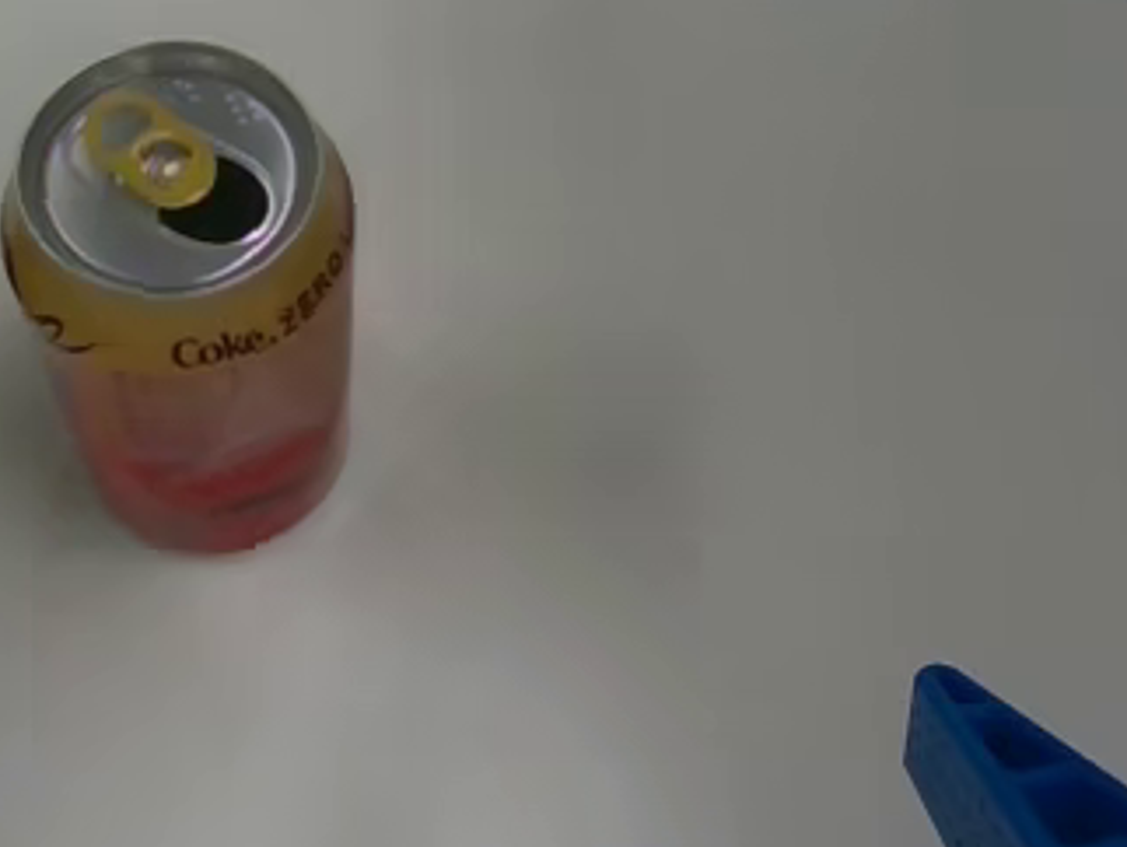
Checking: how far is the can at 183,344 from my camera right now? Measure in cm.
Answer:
The can at 183,344 sits about 24.1 centimetres away.
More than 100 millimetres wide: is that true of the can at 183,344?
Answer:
no
